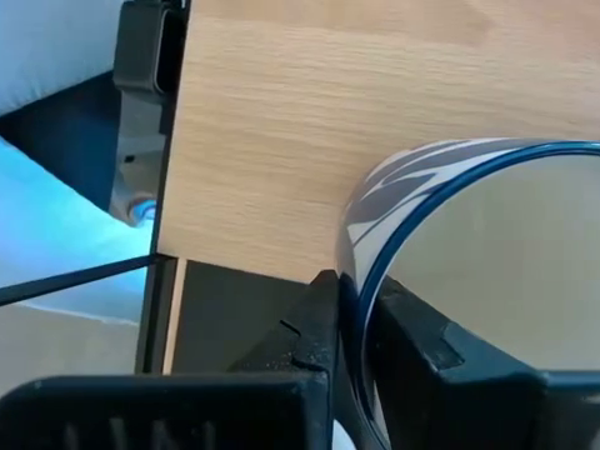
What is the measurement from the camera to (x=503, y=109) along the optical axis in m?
0.18

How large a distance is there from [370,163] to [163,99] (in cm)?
11.7

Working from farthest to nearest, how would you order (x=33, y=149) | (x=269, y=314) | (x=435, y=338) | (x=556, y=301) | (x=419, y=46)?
1. (x=33, y=149)
2. (x=269, y=314)
3. (x=419, y=46)
4. (x=556, y=301)
5. (x=435, y=338)

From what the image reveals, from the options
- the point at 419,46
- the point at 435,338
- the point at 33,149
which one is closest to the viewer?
the point at 435,338

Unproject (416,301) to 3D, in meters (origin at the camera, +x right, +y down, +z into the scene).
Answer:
(0.025, 0.016, 0.084)

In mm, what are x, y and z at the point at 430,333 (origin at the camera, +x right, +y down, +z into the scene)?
(23, 19, 70)

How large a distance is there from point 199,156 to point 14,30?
55.4 cm

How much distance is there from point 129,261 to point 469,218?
0.16 meters

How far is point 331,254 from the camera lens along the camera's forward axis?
20.5 centimetres

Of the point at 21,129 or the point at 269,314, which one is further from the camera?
the point at 21,129

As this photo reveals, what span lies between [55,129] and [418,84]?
68.8 centimetres

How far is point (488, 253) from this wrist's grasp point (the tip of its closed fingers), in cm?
3.7

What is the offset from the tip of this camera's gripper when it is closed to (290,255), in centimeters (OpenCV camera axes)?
(-2.1, -0.3, 10.1)

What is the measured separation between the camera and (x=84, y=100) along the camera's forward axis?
68.9 centimetres

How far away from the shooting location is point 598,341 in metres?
0.11

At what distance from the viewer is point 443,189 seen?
0.09 meters

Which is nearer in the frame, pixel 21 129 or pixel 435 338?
pixel 435 338

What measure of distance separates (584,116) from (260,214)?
0.16 meters

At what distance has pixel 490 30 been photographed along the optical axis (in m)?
0.18

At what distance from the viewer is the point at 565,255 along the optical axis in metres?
0.11

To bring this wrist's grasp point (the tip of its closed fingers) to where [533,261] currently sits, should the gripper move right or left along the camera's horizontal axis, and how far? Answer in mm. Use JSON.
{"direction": "right", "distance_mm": 48}

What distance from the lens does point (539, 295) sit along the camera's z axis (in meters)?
0.11

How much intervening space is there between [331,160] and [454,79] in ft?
0.22

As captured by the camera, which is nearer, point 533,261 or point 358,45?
point 533,261

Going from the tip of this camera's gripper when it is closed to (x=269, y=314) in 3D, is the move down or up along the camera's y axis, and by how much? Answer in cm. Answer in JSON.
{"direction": "down", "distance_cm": 4.0}

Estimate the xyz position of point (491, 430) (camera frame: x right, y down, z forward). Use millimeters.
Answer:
(22, 23, 45)

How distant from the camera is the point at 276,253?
0.692ft
